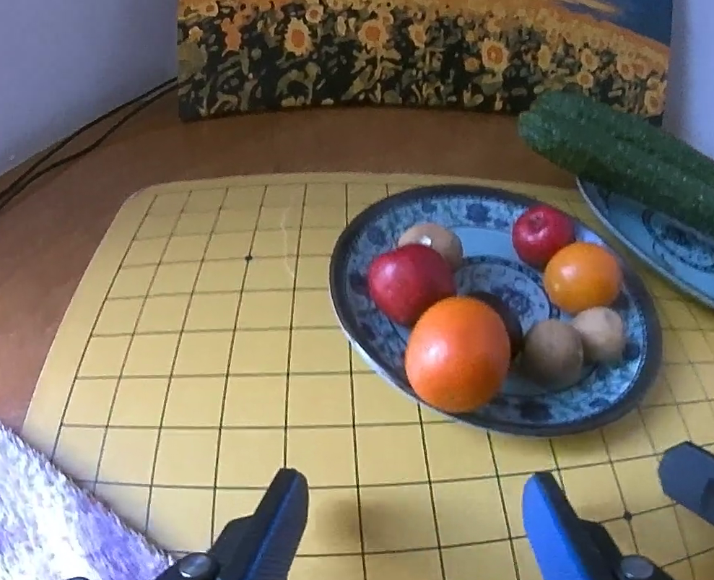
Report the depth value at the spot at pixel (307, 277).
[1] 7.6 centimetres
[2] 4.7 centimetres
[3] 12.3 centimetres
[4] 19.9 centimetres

4

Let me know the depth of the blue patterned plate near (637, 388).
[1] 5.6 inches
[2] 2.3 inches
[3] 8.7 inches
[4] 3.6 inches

1

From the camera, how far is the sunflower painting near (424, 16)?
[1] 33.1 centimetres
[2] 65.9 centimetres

1

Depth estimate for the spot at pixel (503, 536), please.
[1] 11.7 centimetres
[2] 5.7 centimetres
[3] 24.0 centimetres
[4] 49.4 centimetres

1

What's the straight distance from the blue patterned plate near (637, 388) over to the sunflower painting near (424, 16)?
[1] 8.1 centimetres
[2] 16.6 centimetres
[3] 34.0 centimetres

3

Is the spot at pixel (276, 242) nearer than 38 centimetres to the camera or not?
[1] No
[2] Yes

2

